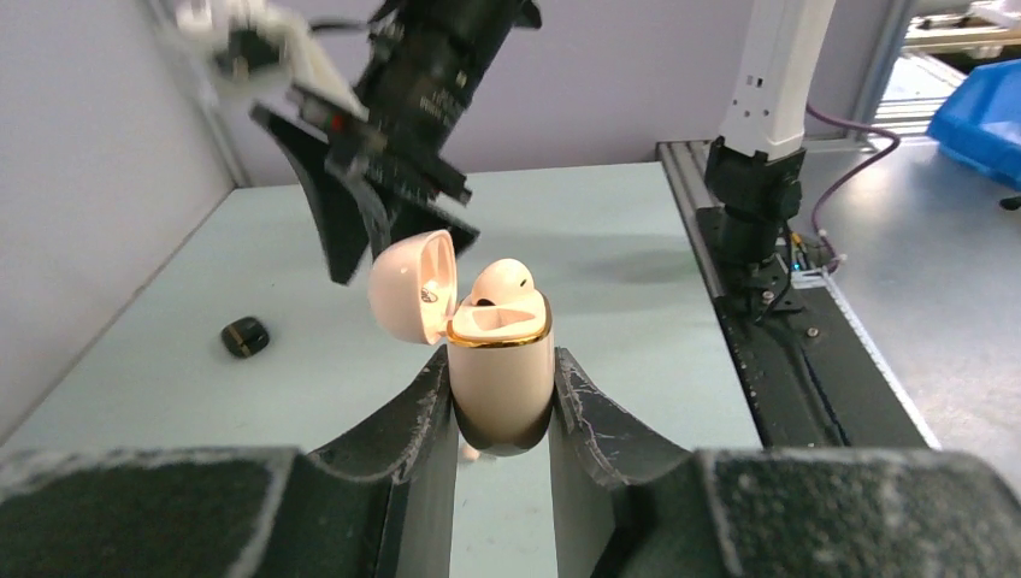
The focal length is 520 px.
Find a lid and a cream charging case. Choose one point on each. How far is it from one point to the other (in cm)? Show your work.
Lid: at (413, 276), depth ~ 10.3 cm
Cream charging case: at (497, 334), depth ~ 10.2 cm
Difference across the image ~ 2.0 cm
Depth difference = 10.3 - 10.2 = 0.1 cm
Total distance = sqrt(difference across the image**2 + depth difference**2) = sqrt(2.0**2 + 0.1**2) = 2.0 cm
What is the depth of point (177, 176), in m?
0.766
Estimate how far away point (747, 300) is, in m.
0.541
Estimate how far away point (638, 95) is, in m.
0.795
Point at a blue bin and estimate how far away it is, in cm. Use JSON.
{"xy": [977, 121], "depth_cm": 72.3}
